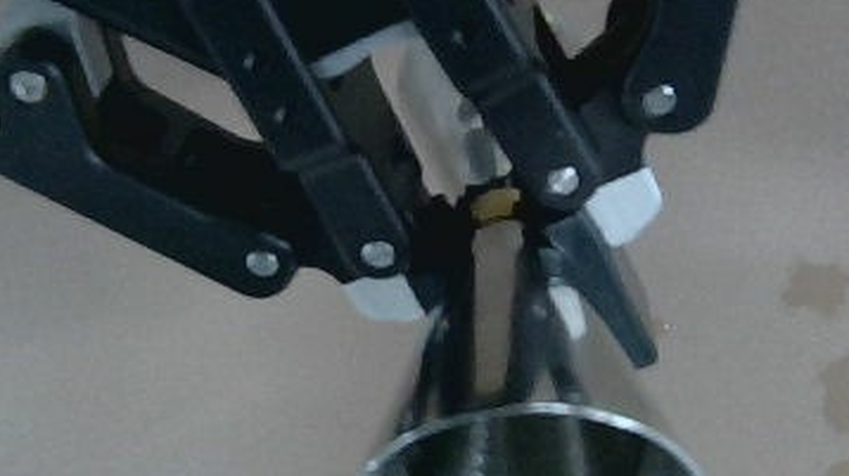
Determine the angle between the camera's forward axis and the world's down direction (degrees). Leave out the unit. 12
